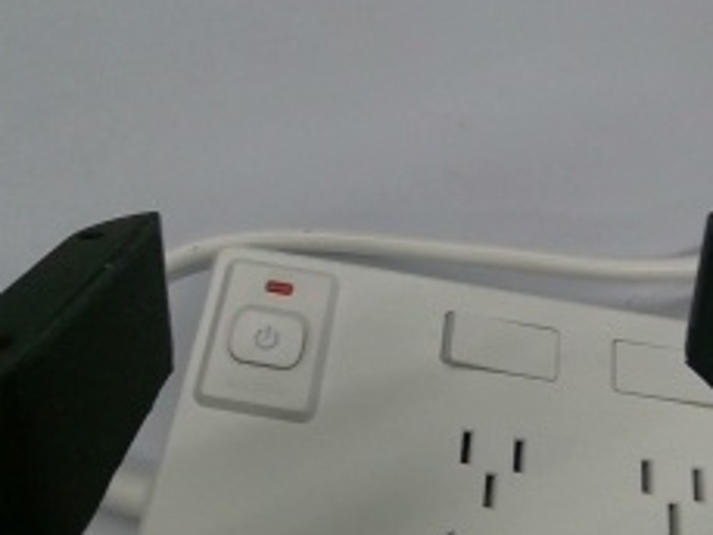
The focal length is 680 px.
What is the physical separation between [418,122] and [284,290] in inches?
3.53

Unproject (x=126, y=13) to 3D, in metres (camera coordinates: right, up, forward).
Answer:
(-0.084, 0.092, 0.246)

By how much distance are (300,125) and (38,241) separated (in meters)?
0.090

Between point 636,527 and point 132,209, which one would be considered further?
point 132,209

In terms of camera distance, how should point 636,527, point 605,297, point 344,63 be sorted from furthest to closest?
1. point 344,63
2. point 605,297
3. point 636,527

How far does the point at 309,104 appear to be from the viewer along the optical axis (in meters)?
0.234

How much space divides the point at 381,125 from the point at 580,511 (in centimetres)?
13.7

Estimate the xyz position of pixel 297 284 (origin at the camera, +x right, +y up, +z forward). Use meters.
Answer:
(-0.015, -0.004, 0.177)

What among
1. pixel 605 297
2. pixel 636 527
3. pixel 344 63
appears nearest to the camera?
pixel 636 527

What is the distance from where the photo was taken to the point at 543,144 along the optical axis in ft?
0.763

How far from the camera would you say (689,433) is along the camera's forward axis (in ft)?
0.550

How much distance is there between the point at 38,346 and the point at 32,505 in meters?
0.016

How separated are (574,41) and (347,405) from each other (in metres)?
0.170

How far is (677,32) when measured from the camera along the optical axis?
0.256 meters

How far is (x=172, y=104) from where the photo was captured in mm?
232

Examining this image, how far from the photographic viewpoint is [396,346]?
17.4cm

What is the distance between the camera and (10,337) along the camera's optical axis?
7.2 centimetres

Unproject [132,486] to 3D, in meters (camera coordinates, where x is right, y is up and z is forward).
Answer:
(-0.055, -0.054, 0.171)

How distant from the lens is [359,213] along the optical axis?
8.60 inches

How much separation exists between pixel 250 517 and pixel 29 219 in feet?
0.390

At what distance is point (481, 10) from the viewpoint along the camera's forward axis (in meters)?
0.255

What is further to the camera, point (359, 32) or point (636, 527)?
point (359, 32)
